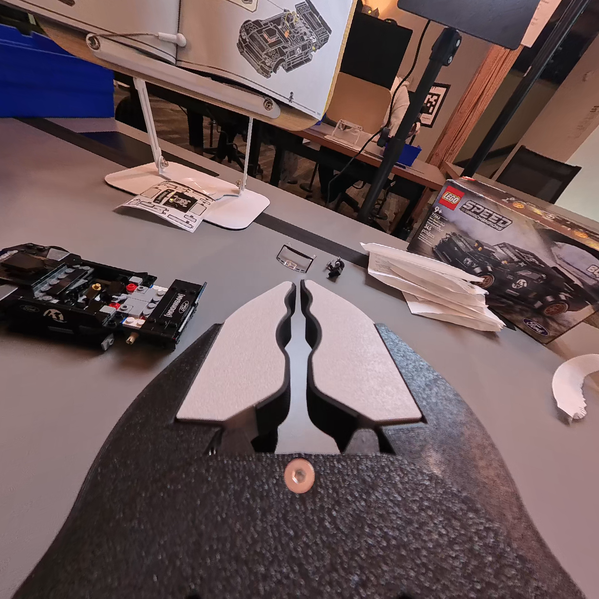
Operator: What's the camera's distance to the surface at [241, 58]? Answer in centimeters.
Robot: 27.8
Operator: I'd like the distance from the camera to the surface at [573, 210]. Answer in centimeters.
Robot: 348.3
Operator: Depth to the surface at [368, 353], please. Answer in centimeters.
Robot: 8.3
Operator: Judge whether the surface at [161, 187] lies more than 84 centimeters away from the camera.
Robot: no
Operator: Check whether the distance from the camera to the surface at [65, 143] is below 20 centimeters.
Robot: no
